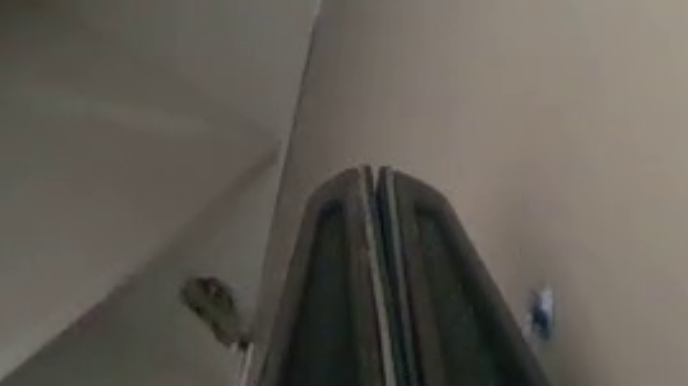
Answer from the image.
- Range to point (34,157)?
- I'd say 47.9 cm.
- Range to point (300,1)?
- I'd say 46.0 cm.
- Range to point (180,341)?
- I'd say 67.5 cm.
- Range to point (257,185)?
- I'd say 53.2 cm.
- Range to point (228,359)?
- I'd say 65.1 cm.
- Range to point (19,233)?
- I'd say 43.5 cm.
